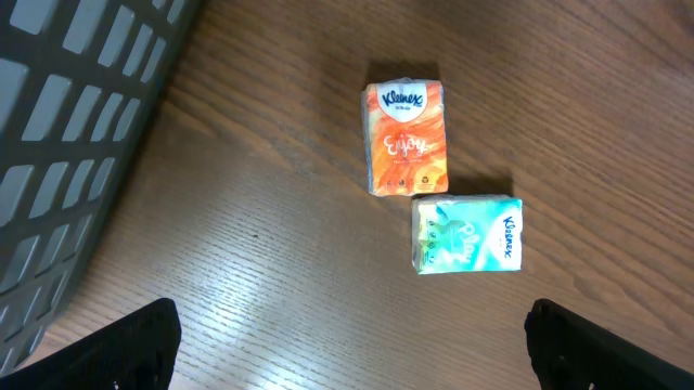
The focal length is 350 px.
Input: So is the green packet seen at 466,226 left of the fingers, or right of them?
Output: Right
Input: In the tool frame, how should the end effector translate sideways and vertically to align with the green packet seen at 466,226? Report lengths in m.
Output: Right by 0.08 m, down by 0.05 m
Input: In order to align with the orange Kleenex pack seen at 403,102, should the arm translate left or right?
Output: Right
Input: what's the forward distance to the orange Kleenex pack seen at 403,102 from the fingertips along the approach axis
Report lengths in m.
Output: 0.16 m
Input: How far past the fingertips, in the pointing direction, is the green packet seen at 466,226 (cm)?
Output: 13 cm
